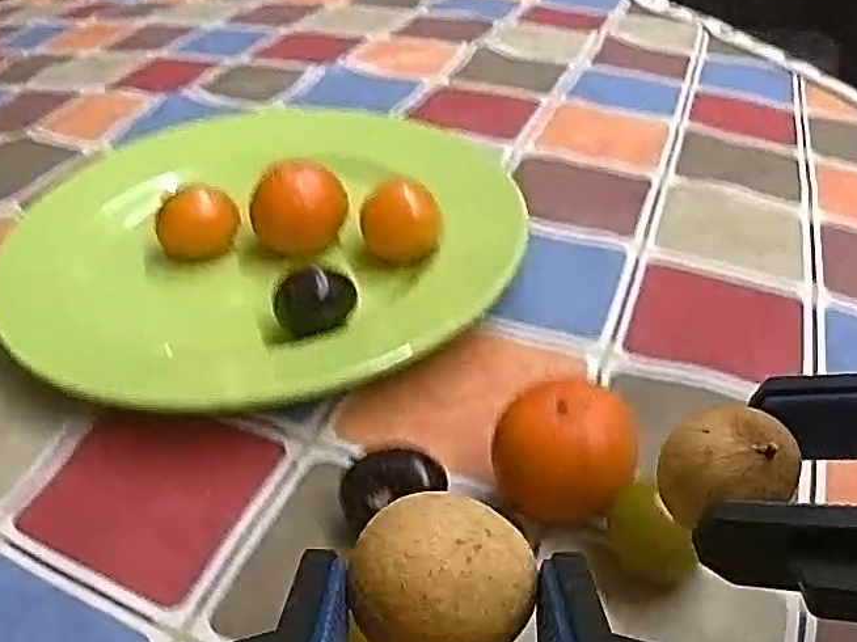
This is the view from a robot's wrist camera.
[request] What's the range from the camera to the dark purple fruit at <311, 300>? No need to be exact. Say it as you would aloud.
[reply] twenty-six centimetres
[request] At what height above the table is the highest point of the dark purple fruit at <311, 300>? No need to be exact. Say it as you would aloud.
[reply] three centimetres
